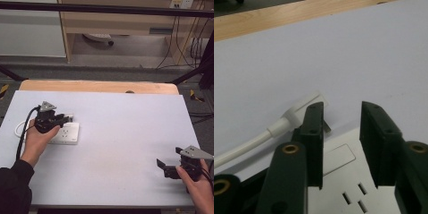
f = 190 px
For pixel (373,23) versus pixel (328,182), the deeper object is pixel (373,23).
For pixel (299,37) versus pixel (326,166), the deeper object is pixel (299,37).
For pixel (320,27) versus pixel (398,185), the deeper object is pixel (320,27).
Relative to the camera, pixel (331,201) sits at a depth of 12.3 centimetres.
